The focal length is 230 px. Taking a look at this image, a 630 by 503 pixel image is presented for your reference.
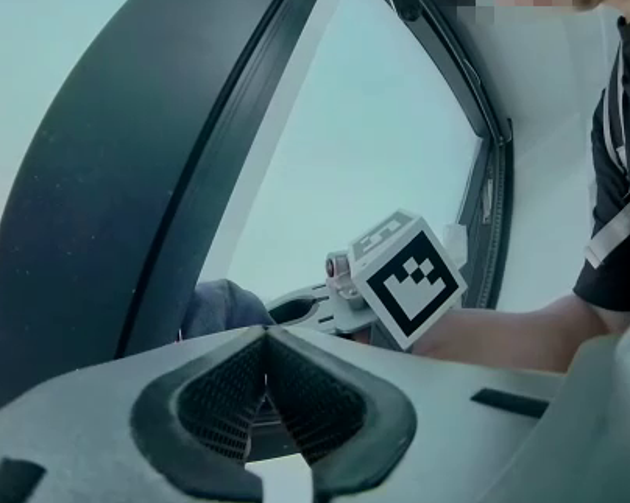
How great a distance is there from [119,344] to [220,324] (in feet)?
0.26

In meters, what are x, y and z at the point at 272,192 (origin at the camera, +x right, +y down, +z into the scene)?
(-0.065, -0.092, 0.354)

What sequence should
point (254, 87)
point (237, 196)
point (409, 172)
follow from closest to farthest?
point (254, 87) → point (237, 196) → point (409, 172)

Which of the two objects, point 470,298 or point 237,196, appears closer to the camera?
point 237,196

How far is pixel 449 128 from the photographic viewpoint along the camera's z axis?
2.029 ft

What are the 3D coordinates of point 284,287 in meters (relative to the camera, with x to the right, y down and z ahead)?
(-0.054, 0.066, 0.429)

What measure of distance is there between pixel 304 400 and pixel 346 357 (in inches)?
0.98

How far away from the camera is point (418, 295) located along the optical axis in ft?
0.52

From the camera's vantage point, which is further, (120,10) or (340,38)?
(340,38)

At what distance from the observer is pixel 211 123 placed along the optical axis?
0.13 m

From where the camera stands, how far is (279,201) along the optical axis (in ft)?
1.21

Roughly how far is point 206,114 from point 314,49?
13.60 inches

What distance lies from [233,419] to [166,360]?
3.9 centimetres

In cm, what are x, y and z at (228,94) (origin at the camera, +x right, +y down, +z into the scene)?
(-5.5, -10.6, 12.9)

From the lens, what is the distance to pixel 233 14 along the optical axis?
3.72 inches

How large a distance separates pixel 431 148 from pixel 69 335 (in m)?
0.73

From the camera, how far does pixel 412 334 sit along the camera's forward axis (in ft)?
0.52

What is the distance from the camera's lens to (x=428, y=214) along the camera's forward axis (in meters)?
0.65

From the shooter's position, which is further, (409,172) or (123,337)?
(409,172)

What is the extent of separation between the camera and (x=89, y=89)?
0.06 m

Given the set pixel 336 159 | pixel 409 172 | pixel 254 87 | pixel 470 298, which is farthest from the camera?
pixel 470 298

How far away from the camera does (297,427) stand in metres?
0.10

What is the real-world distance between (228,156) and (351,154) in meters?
0.34
